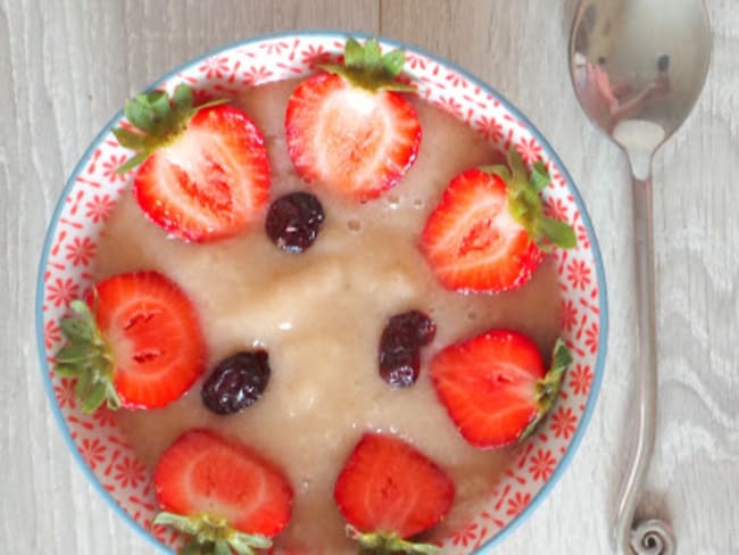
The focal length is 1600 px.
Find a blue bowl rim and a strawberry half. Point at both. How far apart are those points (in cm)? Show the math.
Blue bowl rim: pixel (476, 83), depth ~ 36.5 cm
Strawberry half: pixel (354, 124), depth ~ 37.4 cm
Difference across the image ~ 2.9 cm
Depth difference = 37.4 - 36.5 = 0.9 cm
Total distance = sqrt(difference across the image**2 + depth difference**2) = sqrt(2.9**2 + 0.9**2) = 3.0 cm
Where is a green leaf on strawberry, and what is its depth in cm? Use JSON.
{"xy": [86, 359], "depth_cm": 36.7}
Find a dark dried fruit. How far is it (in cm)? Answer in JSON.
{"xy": [404, 347], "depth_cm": 37.0}
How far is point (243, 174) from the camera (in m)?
0.38
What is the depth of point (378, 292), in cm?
37.8
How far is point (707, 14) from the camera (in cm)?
39.6
